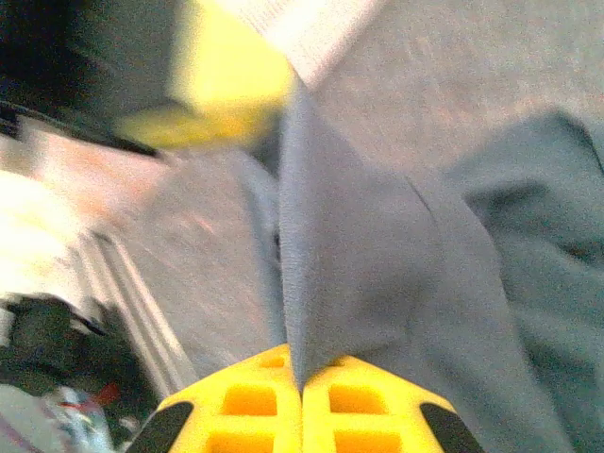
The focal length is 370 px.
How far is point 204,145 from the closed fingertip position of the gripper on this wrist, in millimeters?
116

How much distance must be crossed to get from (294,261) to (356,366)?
0.026 metres

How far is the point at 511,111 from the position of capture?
0.369 meters

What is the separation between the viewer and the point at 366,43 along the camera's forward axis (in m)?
0.542

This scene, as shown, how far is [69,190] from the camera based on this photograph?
2.077ft

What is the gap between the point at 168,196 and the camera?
604 mm

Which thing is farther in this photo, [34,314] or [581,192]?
[34,314]

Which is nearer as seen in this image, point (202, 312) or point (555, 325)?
point (555, 325)

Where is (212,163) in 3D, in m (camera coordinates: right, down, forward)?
(-0.148, -0.095, 0.586)

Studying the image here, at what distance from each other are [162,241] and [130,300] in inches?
3.73

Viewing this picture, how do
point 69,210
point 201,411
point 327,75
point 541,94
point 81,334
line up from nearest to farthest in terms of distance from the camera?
point 201,411 → point 541,94 → point 81,334 → point 327,75 → point 69,210

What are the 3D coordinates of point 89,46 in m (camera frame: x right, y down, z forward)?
(-0.077, -0.063, 0.130)

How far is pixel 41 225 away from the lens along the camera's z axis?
63.0 centimetres

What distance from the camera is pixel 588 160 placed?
0.298 metres

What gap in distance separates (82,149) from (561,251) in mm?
679

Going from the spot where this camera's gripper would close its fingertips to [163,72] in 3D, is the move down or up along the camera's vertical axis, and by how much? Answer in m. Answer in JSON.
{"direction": "up", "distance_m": 0.086}

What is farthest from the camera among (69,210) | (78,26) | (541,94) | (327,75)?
(69,210)

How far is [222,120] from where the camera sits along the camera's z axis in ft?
0.462

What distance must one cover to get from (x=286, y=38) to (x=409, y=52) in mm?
165

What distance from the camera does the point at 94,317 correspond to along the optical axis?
1.714 ft

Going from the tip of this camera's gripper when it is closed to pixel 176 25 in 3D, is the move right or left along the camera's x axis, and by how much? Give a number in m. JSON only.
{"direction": "left", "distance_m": 0.043}

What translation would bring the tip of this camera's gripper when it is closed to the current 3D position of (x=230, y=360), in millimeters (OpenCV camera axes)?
(-80, 109, 296)

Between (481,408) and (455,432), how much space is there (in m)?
0.152

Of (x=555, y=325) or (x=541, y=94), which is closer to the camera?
(x=555, y=325)

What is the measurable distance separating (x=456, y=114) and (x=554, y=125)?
95 millimetres

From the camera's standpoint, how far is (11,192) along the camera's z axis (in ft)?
1.915

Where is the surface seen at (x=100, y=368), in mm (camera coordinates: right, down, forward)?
(-229, 162, 408)
